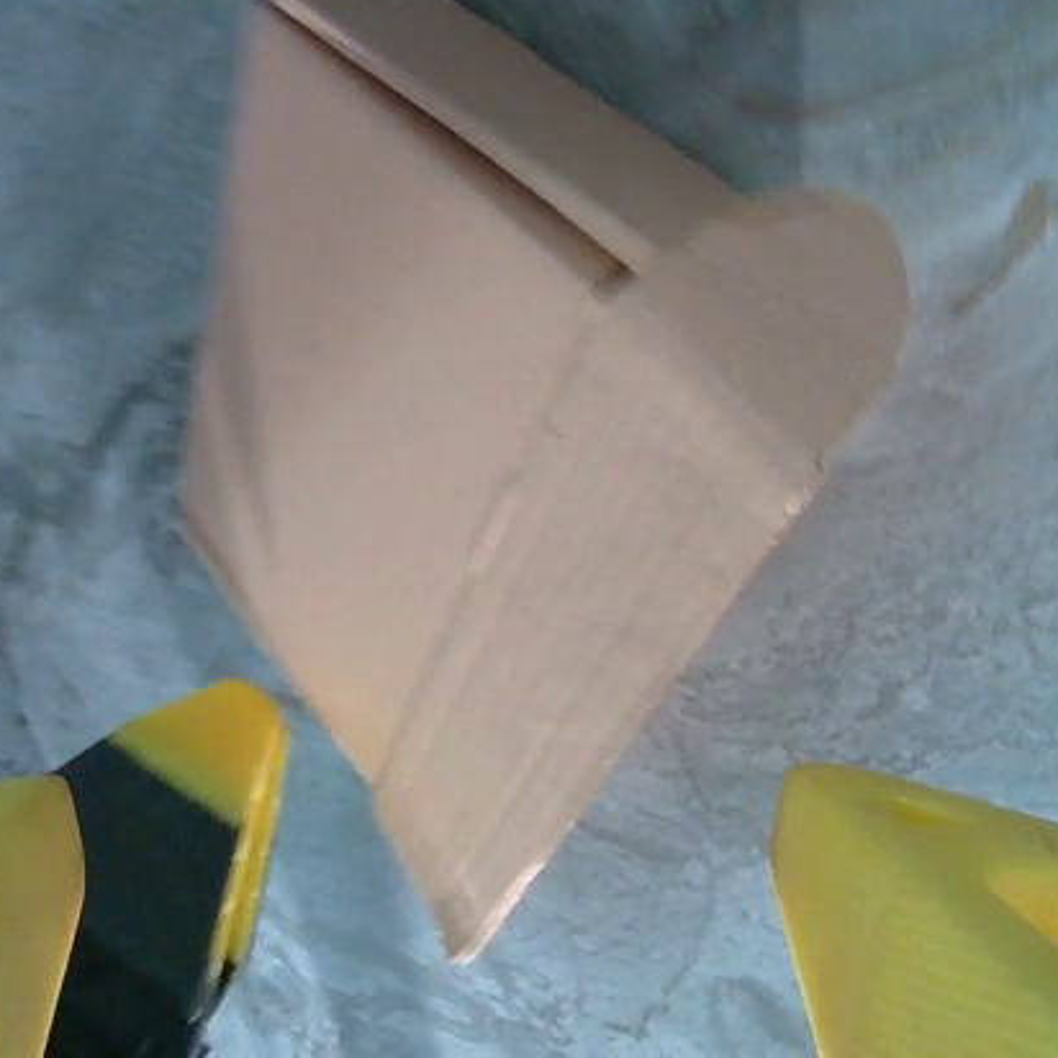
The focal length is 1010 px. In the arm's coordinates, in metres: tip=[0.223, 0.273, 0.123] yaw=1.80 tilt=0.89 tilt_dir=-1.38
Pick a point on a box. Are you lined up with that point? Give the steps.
Box: pixel (530, 378)
Where the gripper would land if lowered vertically: (969, 480)
Gap right in the image ≈ -0.046 m
Gap up in the image ≈ 0.017 m
Image right, in the arm's axes = (cos(yaw), sin(yaw)) = (cos(1.80), sin(1.80)) = (-0.227, 0.974)
Image up, in the arm's axes = (-sin(yaw), cos(yaw)) = (-0.974, -0.227)
Move = gap right · image right + gap up · image up = -0.046 · (-0.227, 0.974) + 0.017 · (-0.974, -0.227) = (-0.006, -0.049) m
Goal = tip + move = (0.223, 0.273) + (-0.006, -0.049) = (0.217, 0.224) m
Distance to move = √((-0.006)² + (-0.049)²) = 0.049 m
Lined up (within 0.02 m)? 0.049 ≥ 0.02, so no
